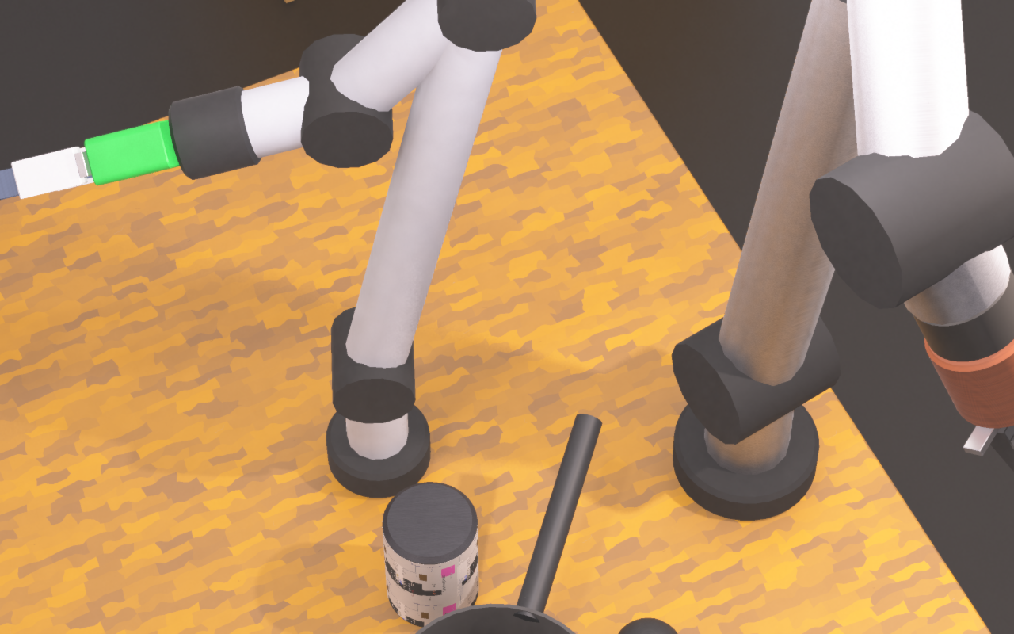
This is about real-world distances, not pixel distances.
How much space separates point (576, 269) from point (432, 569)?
38.5 centimetres

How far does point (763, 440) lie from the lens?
7.805ft

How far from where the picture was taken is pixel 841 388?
3.457m

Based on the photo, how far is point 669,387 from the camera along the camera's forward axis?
98.82 inches

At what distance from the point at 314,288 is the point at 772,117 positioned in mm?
1240

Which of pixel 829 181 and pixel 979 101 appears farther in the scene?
pixel 979 101

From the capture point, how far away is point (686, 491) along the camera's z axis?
8.019 ft

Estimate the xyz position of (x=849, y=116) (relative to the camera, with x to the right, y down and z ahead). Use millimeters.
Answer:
(226, -132, 1969)

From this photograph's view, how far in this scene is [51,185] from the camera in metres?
2.083

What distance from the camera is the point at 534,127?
2668mm

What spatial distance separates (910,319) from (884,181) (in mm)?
1755

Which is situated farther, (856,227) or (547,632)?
(547,632)

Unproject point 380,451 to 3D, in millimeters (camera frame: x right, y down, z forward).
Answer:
(-102, 109, 2419)

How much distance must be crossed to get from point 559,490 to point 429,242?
251 mm

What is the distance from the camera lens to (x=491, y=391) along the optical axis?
8.230 feet

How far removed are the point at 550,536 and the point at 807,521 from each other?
24.9 centimetres

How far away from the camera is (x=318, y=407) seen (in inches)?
98.40

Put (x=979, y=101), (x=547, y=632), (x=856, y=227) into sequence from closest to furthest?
(x=856, y=227), (x=547, y=632), (x=979, y=101)

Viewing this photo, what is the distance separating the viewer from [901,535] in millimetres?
2428

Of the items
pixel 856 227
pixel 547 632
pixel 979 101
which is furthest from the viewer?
pixel 979 101

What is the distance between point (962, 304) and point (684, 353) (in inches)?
20.50

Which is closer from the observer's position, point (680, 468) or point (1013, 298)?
point (1013, 298)

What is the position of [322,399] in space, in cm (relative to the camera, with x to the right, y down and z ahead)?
(-15.5, 6.9, 250.4)
